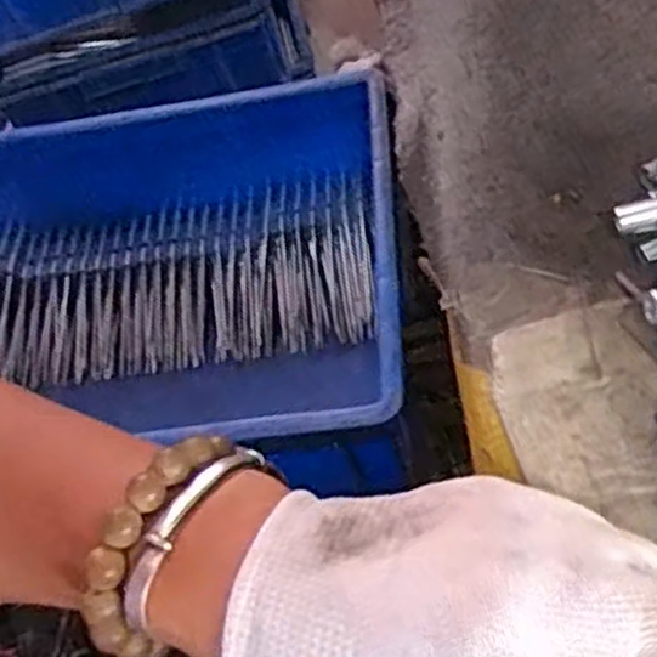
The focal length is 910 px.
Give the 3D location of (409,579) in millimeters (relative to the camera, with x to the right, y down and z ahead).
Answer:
(22, 67, 250)

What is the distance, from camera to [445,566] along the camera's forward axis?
0.816 ft

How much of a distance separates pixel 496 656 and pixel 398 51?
25.4cm

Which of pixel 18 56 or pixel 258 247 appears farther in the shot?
pixel 18 56

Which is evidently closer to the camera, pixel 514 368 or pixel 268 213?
pixel 514 368

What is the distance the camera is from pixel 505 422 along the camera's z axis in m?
0.324

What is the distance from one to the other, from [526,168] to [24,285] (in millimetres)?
505

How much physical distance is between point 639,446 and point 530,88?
0.547 feet

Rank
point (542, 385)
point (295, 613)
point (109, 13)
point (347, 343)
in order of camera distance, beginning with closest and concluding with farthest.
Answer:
point (295, 613)
point (542, 385)
point (347, 343)
point (109, 13)

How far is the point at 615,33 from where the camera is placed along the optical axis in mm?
398

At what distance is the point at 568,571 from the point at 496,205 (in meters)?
0.169

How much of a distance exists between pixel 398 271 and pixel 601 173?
0.193 metres

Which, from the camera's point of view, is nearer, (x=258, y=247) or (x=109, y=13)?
(x=258, y=247)

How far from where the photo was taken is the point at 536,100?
0.386 m

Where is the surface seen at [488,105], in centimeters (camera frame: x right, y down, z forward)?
(7.1, -9.9, 38.8)

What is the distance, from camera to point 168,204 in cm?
74.6

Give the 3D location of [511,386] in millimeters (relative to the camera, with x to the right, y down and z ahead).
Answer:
(67, 21, 329)

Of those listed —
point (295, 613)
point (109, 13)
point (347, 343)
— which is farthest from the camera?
point (109, 13)

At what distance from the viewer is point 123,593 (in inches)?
11.28

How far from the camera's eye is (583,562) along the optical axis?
247mm

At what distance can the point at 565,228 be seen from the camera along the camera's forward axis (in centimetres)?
35.8

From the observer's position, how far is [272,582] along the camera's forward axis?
0.872 ft

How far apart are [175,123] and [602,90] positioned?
0.394 m
